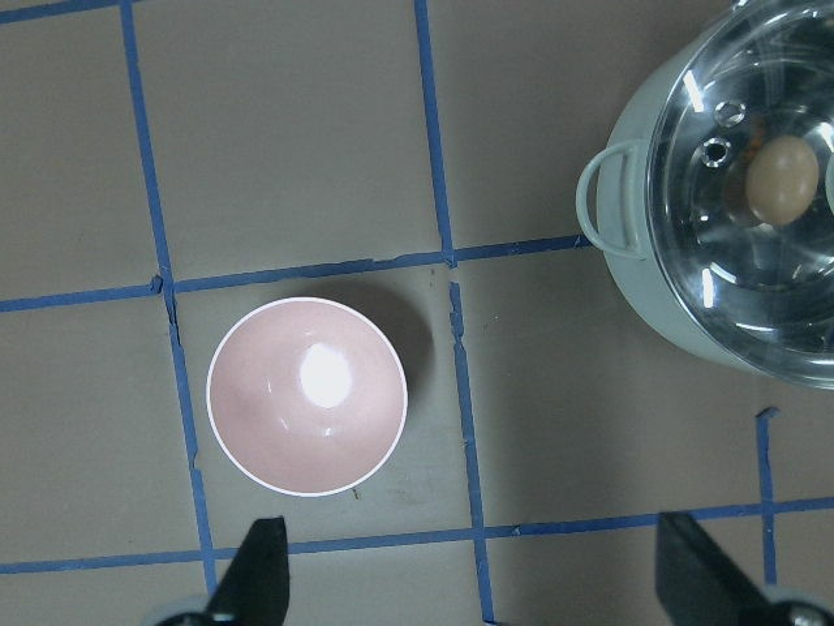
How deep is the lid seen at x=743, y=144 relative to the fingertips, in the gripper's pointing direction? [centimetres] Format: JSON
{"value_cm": 27.6}
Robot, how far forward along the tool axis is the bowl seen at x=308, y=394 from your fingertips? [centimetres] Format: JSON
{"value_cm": 34.4}
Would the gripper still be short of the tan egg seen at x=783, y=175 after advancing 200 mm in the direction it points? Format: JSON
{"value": true}
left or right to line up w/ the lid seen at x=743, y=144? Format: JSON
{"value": "right"}
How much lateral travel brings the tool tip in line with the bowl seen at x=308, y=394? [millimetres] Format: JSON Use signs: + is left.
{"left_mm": 107}
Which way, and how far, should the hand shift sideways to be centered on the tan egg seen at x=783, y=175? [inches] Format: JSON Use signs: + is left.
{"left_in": -8.9}
